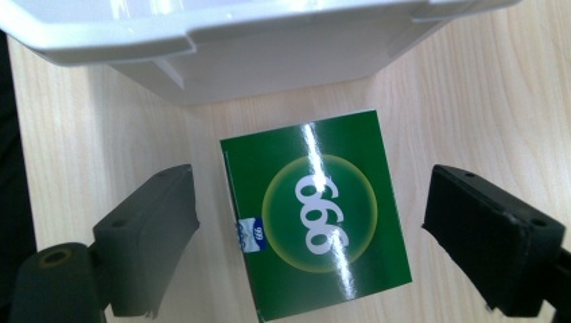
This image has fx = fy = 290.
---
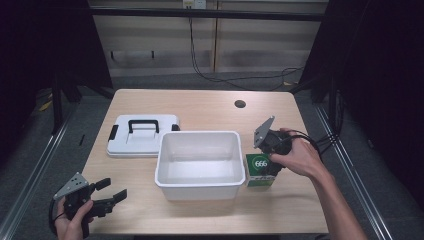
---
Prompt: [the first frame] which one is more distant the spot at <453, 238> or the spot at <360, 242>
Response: The spot at <360, 242>.

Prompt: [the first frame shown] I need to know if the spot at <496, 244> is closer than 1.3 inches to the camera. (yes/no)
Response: No.

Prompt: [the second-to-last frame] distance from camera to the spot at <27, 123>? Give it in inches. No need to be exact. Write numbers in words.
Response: Eight inches.

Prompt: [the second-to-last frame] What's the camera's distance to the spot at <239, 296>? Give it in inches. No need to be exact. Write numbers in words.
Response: Eight inches.

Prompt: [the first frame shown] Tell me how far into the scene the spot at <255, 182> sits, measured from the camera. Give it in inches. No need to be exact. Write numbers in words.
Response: Five inches.

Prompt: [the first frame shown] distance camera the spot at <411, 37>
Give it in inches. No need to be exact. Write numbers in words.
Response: Five inches.

